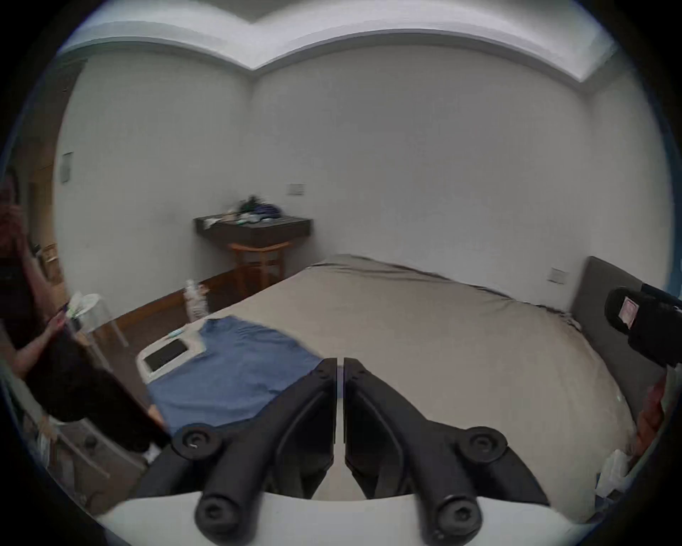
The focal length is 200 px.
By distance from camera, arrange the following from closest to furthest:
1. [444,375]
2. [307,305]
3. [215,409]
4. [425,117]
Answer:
1. [215,409]
2. [444,375]
3. [307,305]
4. [425,117]

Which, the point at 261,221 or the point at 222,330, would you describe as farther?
the point at 261,221

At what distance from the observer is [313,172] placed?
1.49 metres

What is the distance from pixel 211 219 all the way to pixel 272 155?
0.81m

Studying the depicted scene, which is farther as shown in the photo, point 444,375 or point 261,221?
point 261,221

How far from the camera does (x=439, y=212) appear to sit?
1199 mm

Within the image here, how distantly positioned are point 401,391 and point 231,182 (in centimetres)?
215.5

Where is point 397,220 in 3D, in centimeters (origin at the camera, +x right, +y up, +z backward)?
(39.2, 37.2, -134.1)

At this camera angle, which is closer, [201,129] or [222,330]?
[222,330]

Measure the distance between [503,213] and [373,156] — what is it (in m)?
0.97

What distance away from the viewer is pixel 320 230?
1.63 meters

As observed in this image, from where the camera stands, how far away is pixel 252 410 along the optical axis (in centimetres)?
37.0

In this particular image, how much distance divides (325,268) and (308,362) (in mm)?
781

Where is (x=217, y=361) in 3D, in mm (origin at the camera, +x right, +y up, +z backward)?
(-358, -253, -479)

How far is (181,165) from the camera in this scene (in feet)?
3.92

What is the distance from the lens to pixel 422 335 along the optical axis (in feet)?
2.32

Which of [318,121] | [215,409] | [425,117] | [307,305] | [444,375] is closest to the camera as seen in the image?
[215,409]

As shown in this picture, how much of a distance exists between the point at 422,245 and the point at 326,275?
2.266 feet

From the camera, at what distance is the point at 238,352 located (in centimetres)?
52.3

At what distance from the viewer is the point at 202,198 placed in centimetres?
148.3

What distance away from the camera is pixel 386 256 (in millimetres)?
1456

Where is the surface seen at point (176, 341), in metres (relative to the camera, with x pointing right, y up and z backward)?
(-0.550, -0.227, -0.504)

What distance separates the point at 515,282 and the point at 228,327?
1685 mm
